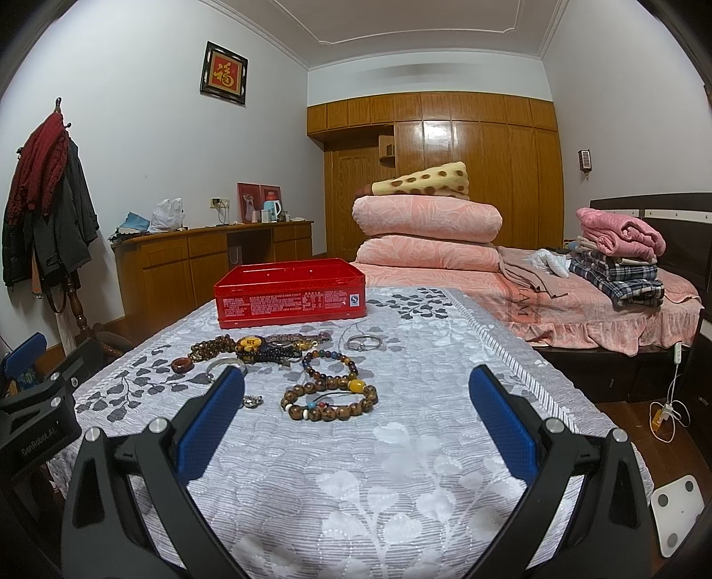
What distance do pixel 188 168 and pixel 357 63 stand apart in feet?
9.748

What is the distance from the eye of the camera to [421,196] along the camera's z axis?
1101 mm

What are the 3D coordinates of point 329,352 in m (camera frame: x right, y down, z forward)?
(-0.032, 0.071, 0.318)

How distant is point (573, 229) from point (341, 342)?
3.460 meters

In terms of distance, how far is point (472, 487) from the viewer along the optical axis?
4.99 inches

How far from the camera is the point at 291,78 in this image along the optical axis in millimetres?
2893

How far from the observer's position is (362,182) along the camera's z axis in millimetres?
3917

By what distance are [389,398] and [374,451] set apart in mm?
68

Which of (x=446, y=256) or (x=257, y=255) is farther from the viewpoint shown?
(x=257, y=255)

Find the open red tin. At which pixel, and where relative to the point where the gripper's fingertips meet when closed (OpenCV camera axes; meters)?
(289, 303), offset (-0.105, -0.020, 0.281)

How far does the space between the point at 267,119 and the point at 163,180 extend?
164.5cm

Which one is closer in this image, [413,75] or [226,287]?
[226,287]

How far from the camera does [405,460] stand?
0.159 m

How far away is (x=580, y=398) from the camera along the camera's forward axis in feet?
0.608

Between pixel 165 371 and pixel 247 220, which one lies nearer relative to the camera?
pixel 165 371

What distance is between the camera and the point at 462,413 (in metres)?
0.204

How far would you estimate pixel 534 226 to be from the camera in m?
2.883

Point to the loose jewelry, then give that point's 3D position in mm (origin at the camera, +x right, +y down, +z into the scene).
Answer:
[312, 370], at (-47, 81, 276)

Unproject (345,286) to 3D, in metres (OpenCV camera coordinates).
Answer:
(-0.019, -0.010, 0.427)
